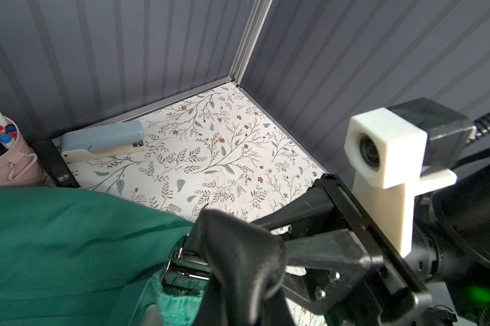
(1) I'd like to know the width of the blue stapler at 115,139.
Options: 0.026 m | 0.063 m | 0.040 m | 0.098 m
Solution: 0.063 m
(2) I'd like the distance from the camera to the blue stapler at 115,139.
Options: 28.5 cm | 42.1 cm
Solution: 42.1 cm
